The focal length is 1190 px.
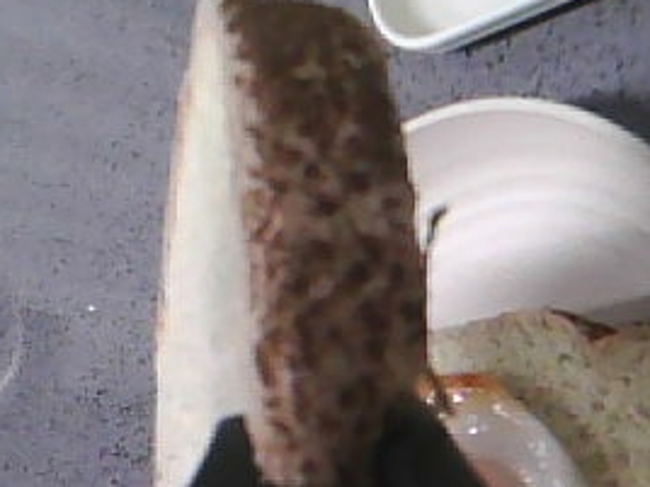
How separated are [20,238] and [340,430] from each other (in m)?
0.466

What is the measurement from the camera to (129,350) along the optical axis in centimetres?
42.8

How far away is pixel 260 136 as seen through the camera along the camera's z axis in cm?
11.0

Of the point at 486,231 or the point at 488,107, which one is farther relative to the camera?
the point at 486,231

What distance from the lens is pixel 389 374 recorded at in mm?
104

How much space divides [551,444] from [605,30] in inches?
4.06

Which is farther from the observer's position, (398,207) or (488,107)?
(488,107)

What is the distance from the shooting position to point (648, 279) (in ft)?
0.812

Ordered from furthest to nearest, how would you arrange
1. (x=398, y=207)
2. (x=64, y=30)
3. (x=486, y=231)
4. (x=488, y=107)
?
(x=64, y=30)
(x=486, y=231)
(x=488, y=107)
(x=398, y=207)

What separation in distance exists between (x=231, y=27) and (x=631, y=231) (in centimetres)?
15.0

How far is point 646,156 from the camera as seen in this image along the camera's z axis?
223 millimetres

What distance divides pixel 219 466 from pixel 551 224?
0.179 m

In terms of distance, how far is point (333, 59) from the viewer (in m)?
0.115

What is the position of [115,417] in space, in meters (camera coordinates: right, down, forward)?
(-0.074, 0.061, 0.424)

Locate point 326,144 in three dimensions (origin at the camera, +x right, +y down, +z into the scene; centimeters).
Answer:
(0.0, -0.9, 11.0)

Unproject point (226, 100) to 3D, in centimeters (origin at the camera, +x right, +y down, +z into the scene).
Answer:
(-1.0, -1.4, 11.5)

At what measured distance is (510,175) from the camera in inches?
10.84

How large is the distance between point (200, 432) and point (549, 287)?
12.9 cm

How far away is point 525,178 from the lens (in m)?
0.272

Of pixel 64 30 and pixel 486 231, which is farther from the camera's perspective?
pixel 64 30

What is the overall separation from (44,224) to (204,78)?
41.5cm

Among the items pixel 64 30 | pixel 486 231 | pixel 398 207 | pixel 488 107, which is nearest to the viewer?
pixel 398 207

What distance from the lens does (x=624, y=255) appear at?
253mm
